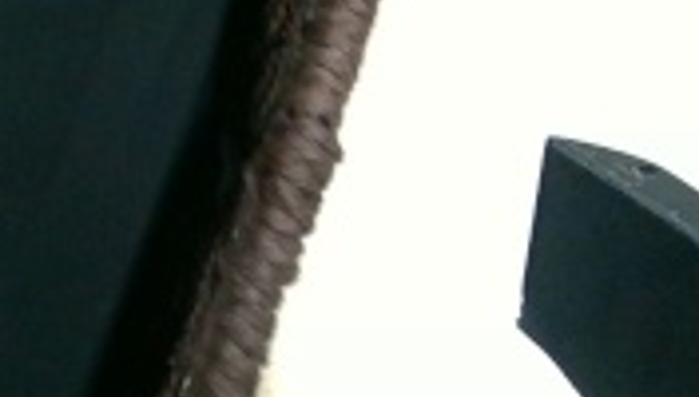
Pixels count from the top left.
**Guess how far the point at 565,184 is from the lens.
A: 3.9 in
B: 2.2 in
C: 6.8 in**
A: 3.9 in

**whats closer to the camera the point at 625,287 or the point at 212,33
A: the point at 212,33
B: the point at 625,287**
B: the point at 625,287

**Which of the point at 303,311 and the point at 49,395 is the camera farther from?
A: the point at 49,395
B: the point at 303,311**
B: the point at 303,311

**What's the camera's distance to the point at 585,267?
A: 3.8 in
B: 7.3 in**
A: 3.8 in

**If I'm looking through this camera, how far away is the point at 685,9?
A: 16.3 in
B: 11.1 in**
B: 11.1 in

